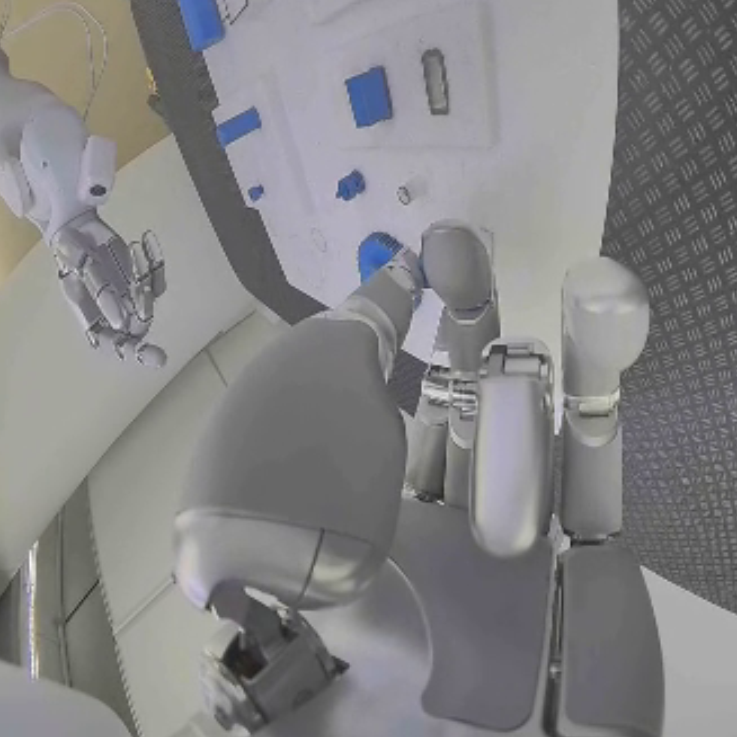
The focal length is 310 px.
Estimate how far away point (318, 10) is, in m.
0.140
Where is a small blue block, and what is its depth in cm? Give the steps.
Pixel: (370, 98)
Edge pixels: (364, 72), (376, 122)
Apparent span = √((376 − 364)² + (122 − 72)²) = 51 px
True span ≈ 2.2 cm
Depth = focal length × true span ÷ apparent span = 310 × 2.2 ÷ 51 = 13.4 cm
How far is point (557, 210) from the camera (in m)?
0.127
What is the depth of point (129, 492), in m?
1.043
